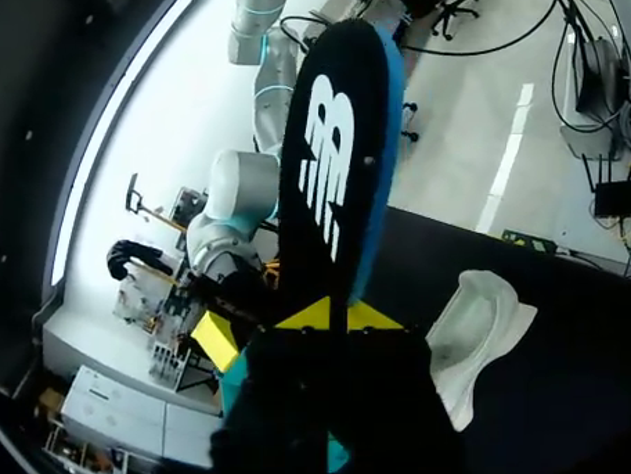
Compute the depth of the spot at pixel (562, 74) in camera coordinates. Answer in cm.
96.4
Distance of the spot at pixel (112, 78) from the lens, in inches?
85.9
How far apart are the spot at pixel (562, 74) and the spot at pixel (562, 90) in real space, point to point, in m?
0.137
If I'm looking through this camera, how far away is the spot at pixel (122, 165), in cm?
276.1
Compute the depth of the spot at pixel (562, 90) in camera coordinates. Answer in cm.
95.9
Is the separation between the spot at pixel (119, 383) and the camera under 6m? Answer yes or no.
yes
